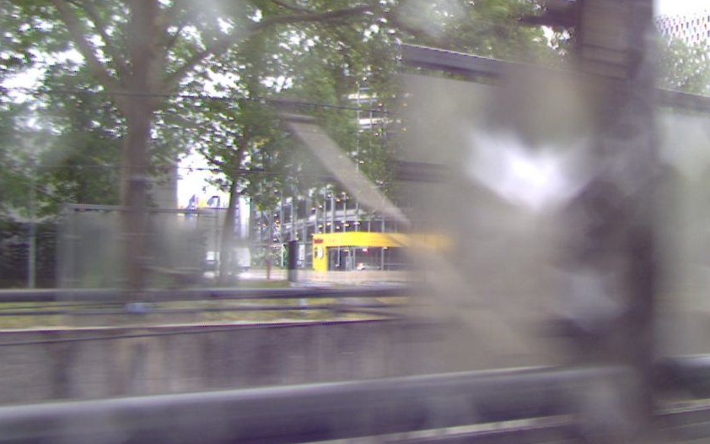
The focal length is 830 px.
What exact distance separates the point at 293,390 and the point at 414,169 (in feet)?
124

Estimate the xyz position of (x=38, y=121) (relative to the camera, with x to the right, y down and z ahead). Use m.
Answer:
(-14.43, -4.42, 39.72)

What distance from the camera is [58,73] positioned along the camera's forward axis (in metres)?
36.9

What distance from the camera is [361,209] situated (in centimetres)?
4727

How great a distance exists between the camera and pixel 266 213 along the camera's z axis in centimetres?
4692

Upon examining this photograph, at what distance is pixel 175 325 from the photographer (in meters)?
9.73

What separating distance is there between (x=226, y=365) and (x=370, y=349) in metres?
1.90

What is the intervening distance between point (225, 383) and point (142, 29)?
401 cm

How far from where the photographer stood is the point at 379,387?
10.8m

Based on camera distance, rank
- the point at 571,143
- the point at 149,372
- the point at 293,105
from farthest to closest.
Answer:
the point at 571,143 → the point at 293,105 → the point at 149,372

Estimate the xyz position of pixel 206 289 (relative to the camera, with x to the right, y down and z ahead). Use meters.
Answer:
(-1.73, 0.77, 9.98)

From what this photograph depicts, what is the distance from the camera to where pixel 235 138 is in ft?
132

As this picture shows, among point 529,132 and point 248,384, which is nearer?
point 248,384

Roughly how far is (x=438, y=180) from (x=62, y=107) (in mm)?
17050

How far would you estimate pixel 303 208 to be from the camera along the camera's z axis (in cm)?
2399

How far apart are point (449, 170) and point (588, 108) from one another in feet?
26.5

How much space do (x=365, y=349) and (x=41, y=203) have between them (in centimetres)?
3087

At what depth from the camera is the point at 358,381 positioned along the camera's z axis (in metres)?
10.6

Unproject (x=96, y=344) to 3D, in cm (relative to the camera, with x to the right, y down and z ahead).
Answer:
(-280, 129, 931)

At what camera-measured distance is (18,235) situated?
4595 centimetres

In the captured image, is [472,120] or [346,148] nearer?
[346,148]

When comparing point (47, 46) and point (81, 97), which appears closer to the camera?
point (81, 97)

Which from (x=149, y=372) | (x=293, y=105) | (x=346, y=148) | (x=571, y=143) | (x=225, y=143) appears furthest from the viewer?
(x=571, y=143)
